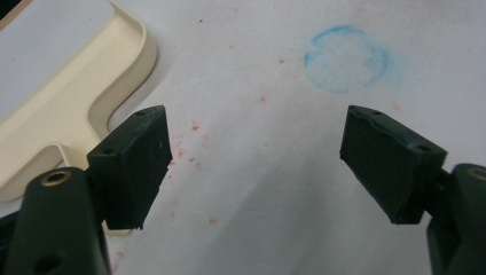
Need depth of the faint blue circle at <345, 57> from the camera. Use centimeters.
14.6

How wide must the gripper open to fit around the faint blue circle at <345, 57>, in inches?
1.7

